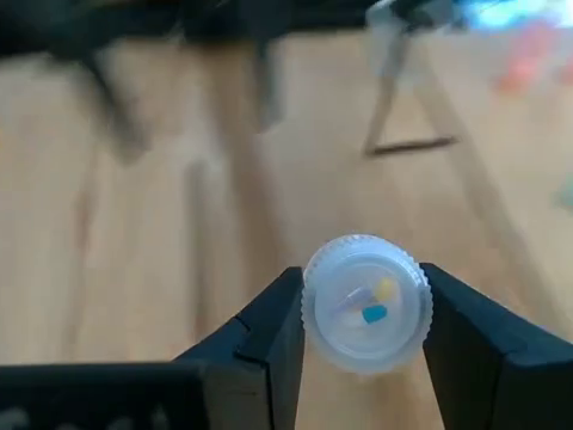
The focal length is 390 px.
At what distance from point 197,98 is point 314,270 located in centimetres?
43.2

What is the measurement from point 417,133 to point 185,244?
29.3 centimetres

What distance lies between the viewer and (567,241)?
0.683 ft

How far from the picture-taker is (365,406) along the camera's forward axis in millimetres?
295

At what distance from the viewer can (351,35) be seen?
0.56 meters

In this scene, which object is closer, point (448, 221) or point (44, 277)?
point (44, 277)

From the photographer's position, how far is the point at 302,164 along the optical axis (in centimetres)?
42.6

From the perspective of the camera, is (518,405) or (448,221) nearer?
(518,405)

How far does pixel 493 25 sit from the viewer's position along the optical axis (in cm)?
32.9

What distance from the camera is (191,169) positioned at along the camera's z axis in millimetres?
421

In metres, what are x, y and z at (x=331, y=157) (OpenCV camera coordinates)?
(0.051, -0.065, 0.432)

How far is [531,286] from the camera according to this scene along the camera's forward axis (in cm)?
34.8

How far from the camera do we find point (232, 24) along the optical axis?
0.54 metres

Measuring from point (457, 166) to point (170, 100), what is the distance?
34.8 cm

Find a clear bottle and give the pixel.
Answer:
(367, 300)

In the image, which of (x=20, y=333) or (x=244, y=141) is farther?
(x=244, y=141)

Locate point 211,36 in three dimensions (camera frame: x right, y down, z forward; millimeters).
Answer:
(-100, -244, 538)

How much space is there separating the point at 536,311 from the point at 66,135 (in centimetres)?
51.4
